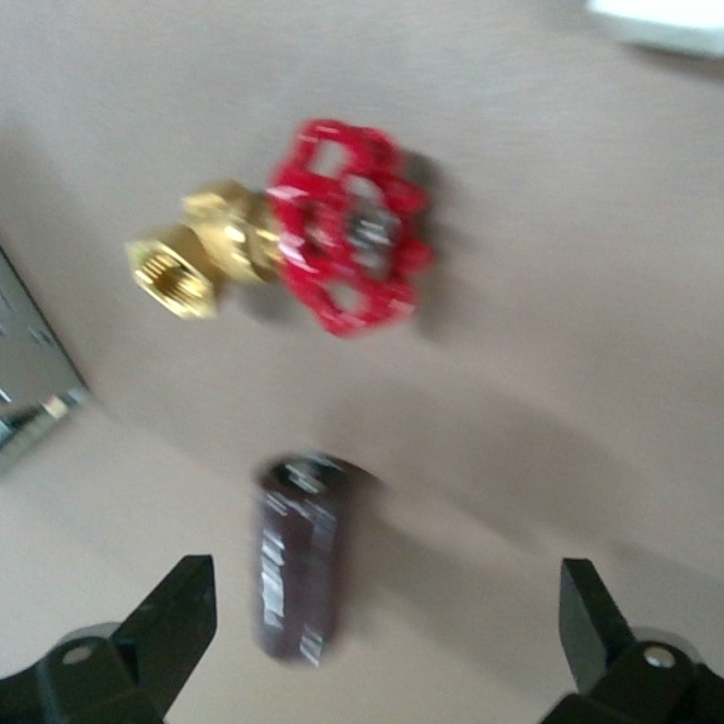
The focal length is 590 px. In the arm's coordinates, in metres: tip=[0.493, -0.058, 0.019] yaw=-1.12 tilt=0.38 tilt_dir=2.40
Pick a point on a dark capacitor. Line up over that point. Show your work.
Dark capacitor: at (299, 566)
Where the gripper would land: (421, 541)
Gap right in the image ≈ -0.030 m
Gap up in the image ≈ 0.000 m
Image right, in the arm's axes = (cos(yaw), sin(yaw)) = (cos(-1.12), sin(-1.12)) = (0.436, -0.900)
Image up, in the arm's axes = (-sin(yaw), cos(yaw)) = (0.900, 0.436)
Move = gap right · image right + gap up · image up = -0.030 · (0.436, -0.900) + 0.000 · (0.900, 0.436) = (-0.013, 0.027) m
New position = tip + move = (0.493, -0.058) + (-0.013, 0.027) = (0.480, -0.031) m
Length of the move = √((-0.013)² + 0.027²) = 0.030 m
Lined up before the move (within 0.02 m)? 0.030 ≥ 0.02, so no
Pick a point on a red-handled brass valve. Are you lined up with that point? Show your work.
Red-handled brass valve: at (344, 227)
Where the gripper would land: (421, 541)
Gap right in the image ≈ 0.001 m
Gap up in the image ≈ 0.099 m
Image right, in the arm's axes = (cos(yaw), sin(yaw)) = (cos(-1.12), sin(-1.12)) = (0.436, -0.900)
Image up, in the arm's axes = (-sin(yaw), cos(yaw)) = (0.900, 0.436)
Move = gap right · image right + gap up · image up = 0.001 · (0.436, -0.900) + 0.099 · (0.900, 0.436) = (0.090, 0.042) m
New position = tip + move = (0.493, -0.058) + (0.090, 0.042) = (0.583, -0.016) m
Length of the move = √(0.090² + 0.042²) = 0.099 m
Lined up (within 0.02 m)? 0.099 ≥ 0.02, so no
